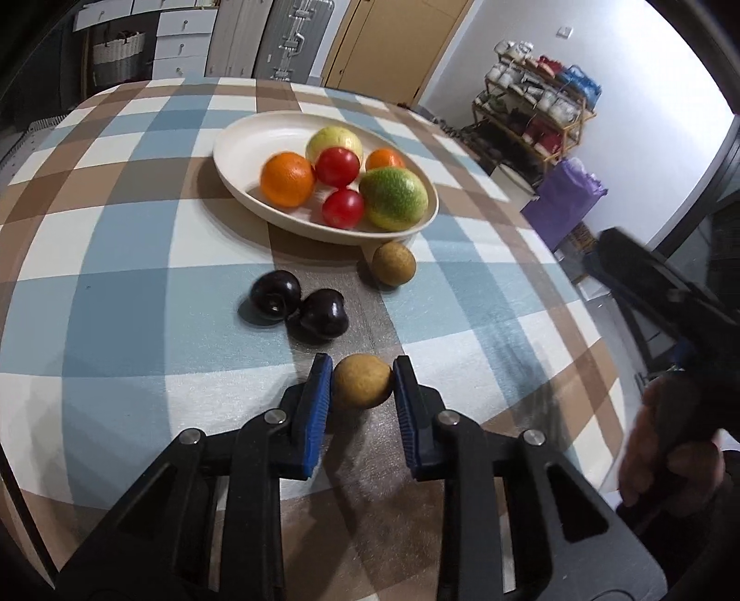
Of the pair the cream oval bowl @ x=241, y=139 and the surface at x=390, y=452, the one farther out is the cream oval bowl @ x=241, y=139.
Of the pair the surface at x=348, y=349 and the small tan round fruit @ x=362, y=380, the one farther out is the surface at x=348, y=349.
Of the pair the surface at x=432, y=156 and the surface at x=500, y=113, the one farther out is the surface at x=500, y=113.
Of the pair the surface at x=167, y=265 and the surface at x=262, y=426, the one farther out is the surface at x=167, y=265.
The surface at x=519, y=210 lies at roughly 1190 mm from the camera.
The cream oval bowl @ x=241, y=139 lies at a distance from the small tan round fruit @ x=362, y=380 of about 225 mm.
